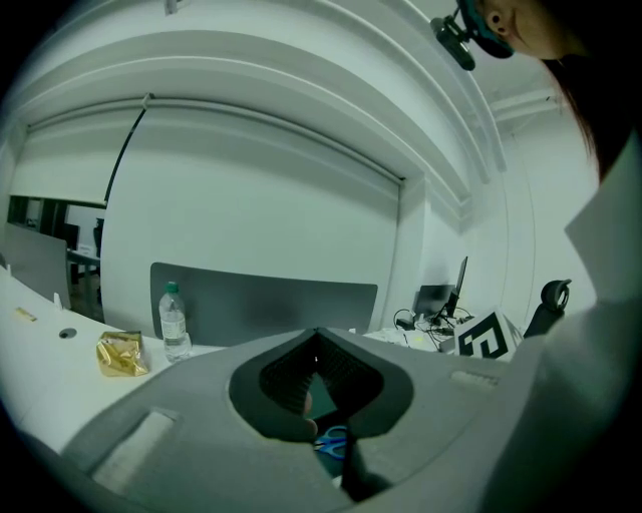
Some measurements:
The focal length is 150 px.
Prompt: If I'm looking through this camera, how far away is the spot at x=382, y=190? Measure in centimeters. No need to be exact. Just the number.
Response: 102

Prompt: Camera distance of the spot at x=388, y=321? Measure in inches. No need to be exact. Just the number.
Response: 41

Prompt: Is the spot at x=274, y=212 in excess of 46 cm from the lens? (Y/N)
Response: Y.

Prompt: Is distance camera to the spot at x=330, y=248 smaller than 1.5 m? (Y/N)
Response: Y.

